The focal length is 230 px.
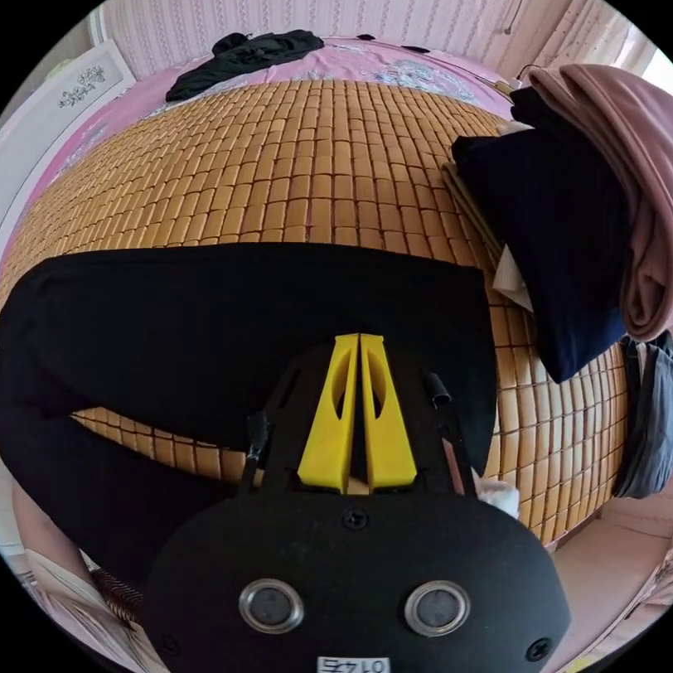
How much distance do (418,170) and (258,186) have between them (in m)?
0.226

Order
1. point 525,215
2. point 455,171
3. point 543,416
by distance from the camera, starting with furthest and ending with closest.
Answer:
1. point 455,171
2. point 543,416
3. point 525,215

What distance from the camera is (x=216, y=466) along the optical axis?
181 millimetres

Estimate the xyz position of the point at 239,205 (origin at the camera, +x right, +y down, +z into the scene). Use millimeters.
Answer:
(-126, -163, 255)

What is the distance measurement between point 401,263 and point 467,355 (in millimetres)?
113

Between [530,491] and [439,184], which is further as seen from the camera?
[439,184]

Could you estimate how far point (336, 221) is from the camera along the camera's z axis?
0.798ft

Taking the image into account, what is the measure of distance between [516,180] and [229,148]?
409 mm

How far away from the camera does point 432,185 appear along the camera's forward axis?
26.7cm

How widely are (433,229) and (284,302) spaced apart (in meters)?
0.191

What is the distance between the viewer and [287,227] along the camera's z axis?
24.2cm

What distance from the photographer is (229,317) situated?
0.677 feet

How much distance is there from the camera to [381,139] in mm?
293

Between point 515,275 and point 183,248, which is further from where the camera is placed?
point 183,248

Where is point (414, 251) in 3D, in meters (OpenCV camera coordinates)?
(0.085, -0.093, 0.235)

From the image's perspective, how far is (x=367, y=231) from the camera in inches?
9.45

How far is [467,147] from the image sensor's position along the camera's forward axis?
7.19 inches

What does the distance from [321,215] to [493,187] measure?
0.189 meters

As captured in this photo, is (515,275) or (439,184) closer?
(515,275)

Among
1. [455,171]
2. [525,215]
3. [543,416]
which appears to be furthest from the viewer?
[455,171]

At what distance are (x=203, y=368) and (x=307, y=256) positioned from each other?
0.477 ft

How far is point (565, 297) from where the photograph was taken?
0.145 meters

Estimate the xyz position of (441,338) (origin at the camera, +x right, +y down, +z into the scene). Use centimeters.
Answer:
(9.8, 0.2, 20.4)
